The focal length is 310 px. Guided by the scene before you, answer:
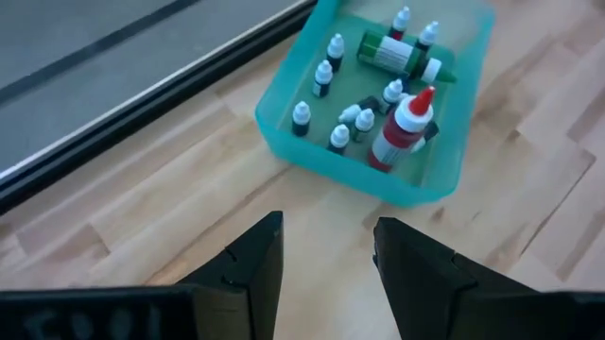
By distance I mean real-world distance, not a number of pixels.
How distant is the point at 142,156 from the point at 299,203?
0.565 ft

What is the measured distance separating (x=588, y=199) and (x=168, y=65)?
1.507 metres

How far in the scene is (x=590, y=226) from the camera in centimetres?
32.1

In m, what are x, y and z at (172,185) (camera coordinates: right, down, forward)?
(-0.134, 0.013, 0.310)

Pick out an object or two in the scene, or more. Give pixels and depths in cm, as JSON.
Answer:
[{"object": "green bottle", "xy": [397, 55], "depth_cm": 34.9}]

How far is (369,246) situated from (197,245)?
0.165m

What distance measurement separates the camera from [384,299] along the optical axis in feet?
0.922

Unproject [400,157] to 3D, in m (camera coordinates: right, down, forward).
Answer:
(0.091, -0.015, 0.292)

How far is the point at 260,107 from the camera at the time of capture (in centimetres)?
27.4

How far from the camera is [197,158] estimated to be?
12.70 inches

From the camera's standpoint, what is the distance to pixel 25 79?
52.30 inches

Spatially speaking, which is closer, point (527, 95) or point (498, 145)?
point (498, 145)

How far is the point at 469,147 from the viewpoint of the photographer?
0.349 metres

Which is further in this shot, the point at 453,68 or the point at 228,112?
the point at 453,68

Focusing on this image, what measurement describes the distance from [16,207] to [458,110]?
1.483 ft

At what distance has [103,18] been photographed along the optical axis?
1481mm

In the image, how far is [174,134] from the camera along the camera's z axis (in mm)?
331

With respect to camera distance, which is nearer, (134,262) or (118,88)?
(134,262)
